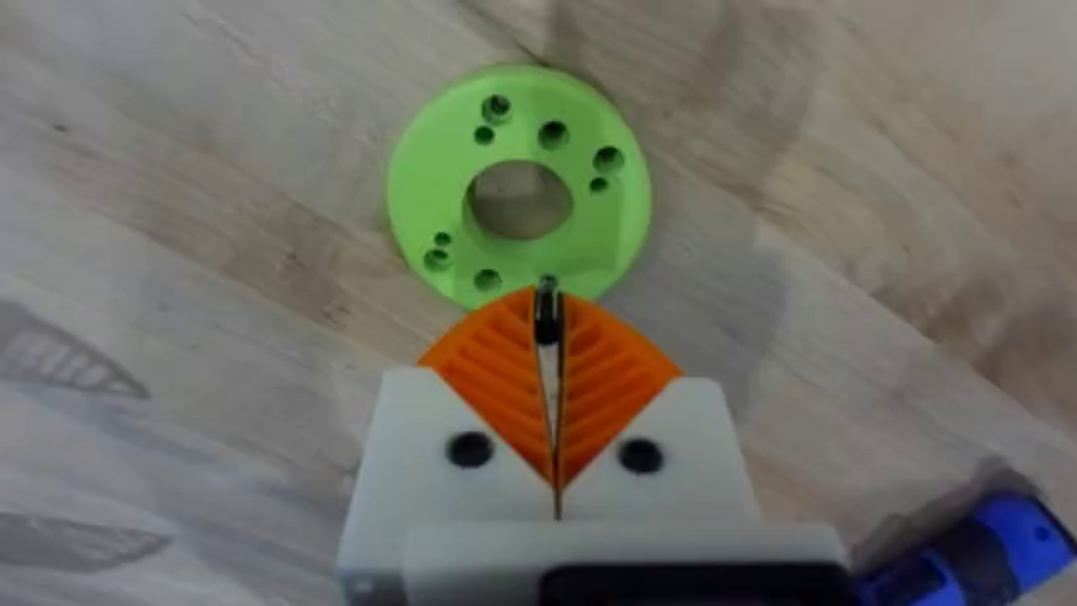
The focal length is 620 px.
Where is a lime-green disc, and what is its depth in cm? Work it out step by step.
Pixel: (421, 177)
Edge pixels: (386, 195), (648, 173)
Apparent size = sqrt((648 - 386)^2 + (195 - 173)^2) = 263 px
Real size: about 8.6 cm
Distance = focal length * real size / apparent size = 620 * 8.6 / 263 = 20.3 cm
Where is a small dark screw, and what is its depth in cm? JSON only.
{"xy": [546, 317], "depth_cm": 18.4}
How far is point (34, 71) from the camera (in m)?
0.200
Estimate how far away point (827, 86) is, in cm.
20.4
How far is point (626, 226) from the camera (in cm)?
20.9
